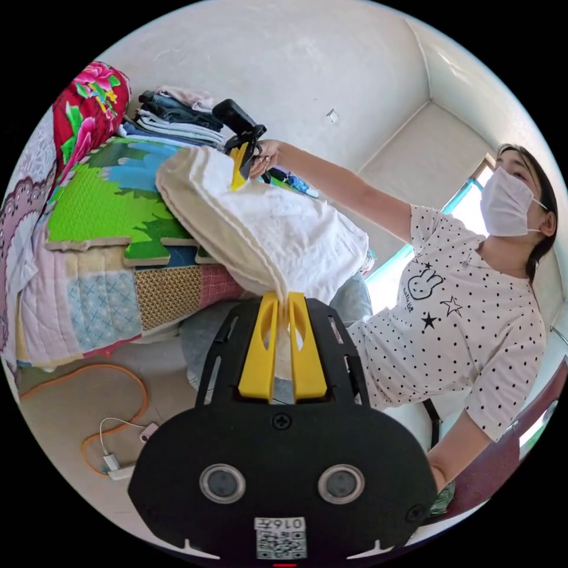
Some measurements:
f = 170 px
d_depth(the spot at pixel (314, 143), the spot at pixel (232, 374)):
102 cm.
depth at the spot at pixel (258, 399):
6 cm.
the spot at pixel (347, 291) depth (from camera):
78 cm.
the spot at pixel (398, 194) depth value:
151 cm.
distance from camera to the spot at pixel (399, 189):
149 cm.
